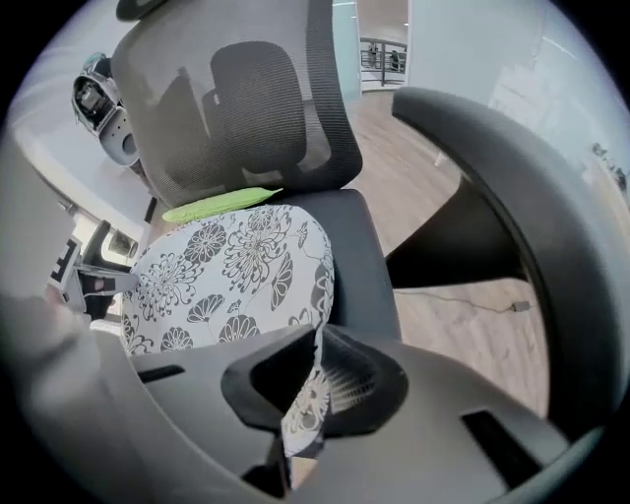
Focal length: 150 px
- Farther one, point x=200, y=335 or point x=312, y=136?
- Point x=312, y=136.
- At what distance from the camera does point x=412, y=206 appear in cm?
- 72.5 cm.
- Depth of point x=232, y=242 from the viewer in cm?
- 22.6 cm.
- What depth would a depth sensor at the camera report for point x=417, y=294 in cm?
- 56.9 cm.
